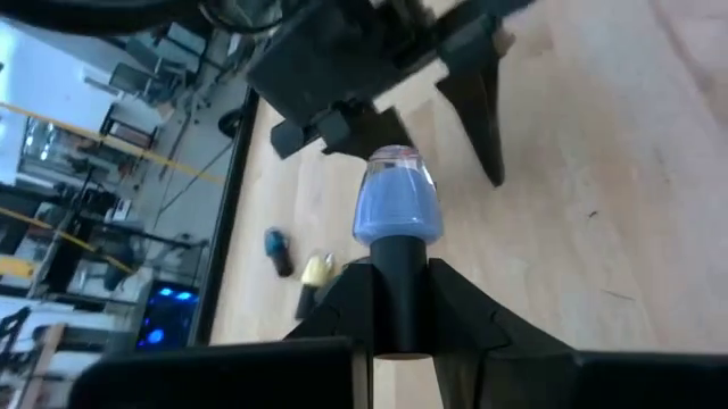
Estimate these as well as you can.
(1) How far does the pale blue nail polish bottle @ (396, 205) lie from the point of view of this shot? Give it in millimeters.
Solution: Depth: 103mm.
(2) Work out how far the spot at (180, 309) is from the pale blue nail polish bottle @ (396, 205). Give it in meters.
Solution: It's about 2.419m.
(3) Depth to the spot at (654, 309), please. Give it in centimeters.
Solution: Somewhere near 14.8cm.
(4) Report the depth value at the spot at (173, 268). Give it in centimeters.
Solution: 301.5cm.
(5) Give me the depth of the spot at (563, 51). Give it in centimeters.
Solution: Around 22.1cm.
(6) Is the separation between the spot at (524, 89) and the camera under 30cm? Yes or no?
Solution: Yes
